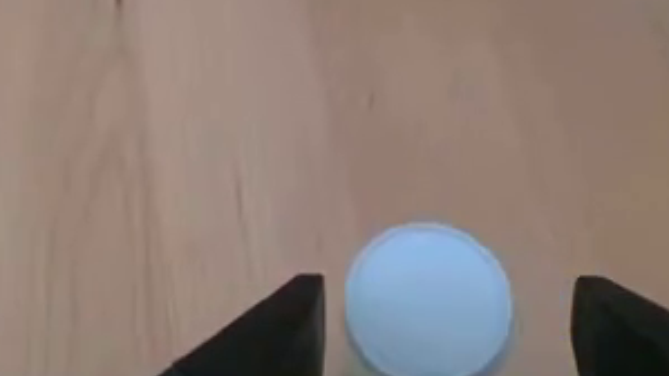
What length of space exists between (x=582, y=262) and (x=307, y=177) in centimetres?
6.7

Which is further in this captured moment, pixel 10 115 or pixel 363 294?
pixel 10 115

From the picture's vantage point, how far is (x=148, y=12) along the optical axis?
18.8cm

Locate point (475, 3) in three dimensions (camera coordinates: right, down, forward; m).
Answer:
(0.037, -0.048, 0.187)

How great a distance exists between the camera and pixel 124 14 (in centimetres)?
18.8

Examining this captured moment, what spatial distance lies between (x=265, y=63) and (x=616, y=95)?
0.291 feet

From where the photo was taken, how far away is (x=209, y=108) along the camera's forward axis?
17.8 centimetres

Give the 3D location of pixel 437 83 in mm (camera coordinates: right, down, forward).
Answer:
(26, -26, 179)

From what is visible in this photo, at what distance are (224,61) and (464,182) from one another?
0.067 meters

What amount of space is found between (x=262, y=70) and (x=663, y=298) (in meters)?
0.110

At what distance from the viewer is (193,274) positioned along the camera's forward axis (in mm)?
164

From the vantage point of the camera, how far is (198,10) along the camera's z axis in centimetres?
18.8

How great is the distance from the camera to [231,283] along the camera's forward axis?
0.163 m

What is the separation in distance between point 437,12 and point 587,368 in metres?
0.114

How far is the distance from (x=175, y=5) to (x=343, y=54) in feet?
0.150

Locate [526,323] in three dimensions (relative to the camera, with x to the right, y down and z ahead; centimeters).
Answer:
(4.3, 3.0, 15.6)

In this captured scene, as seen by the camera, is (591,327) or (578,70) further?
(578,70)

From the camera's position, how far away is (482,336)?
0.104 meters

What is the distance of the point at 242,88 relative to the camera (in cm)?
18.0

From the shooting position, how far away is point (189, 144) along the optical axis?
175mm
